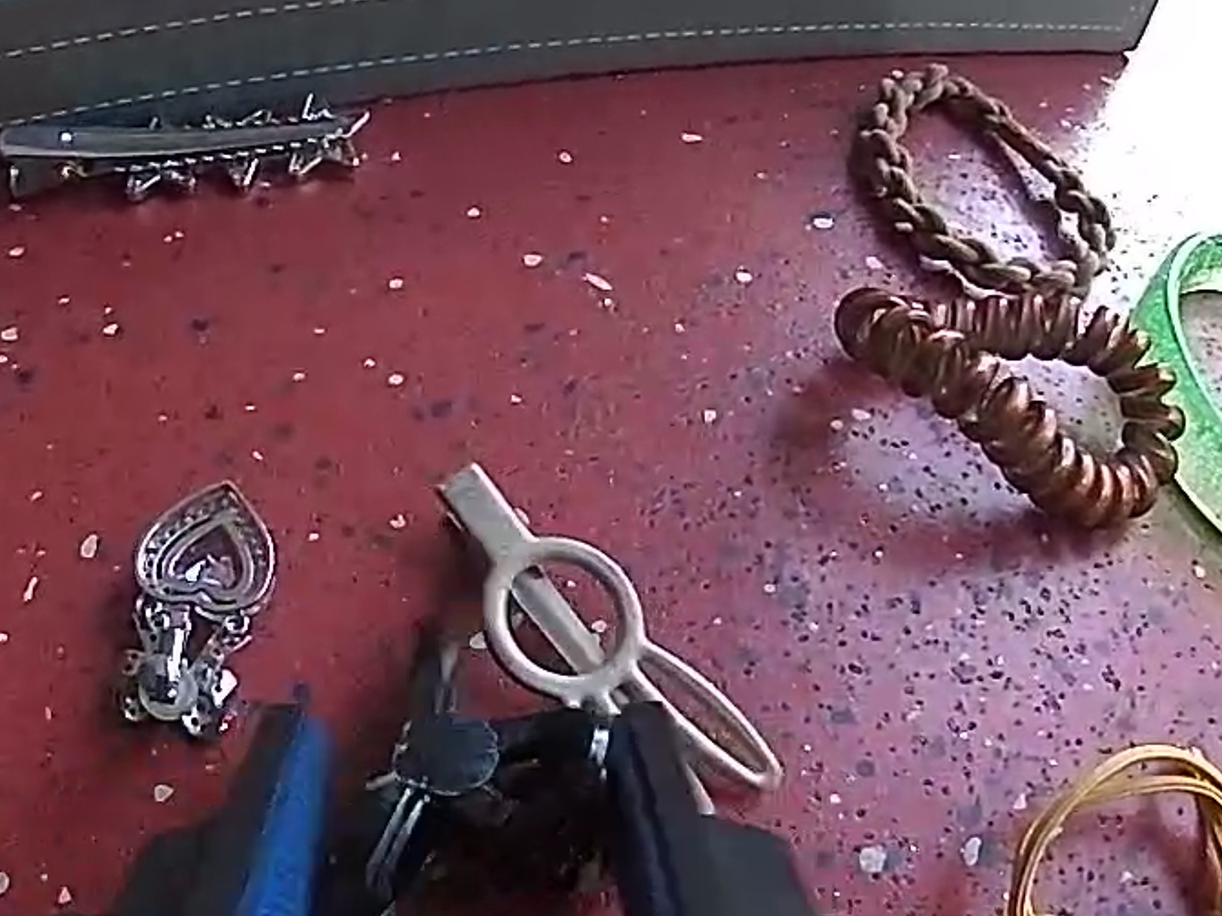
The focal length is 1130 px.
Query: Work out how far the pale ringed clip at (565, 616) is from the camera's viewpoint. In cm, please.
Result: 13.6 cm or so.
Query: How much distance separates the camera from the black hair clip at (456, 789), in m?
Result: About 0.112 m from the camera.
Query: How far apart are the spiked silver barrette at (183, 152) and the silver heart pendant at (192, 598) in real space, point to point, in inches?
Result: My estimate is 3.3 in.
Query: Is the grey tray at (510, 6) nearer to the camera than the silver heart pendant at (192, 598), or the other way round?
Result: Pretty sure it's the silver heart pendant.
